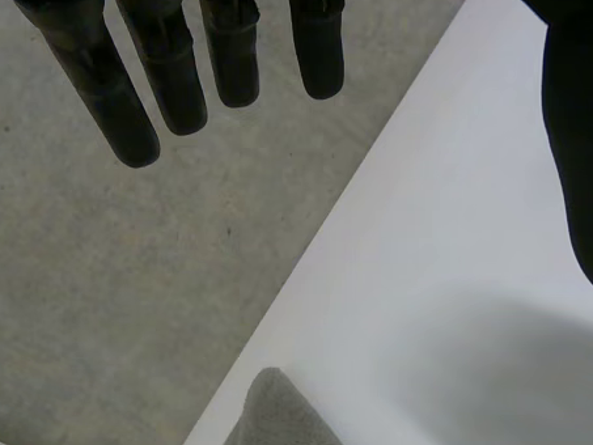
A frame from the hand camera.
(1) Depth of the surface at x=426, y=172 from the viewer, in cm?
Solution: 49.4 cm
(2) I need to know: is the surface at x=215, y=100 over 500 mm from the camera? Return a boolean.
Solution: true
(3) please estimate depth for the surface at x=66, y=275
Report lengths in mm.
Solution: 630 mm
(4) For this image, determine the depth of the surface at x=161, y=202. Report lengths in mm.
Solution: 652 mm
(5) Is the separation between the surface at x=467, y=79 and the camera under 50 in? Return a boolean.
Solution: true
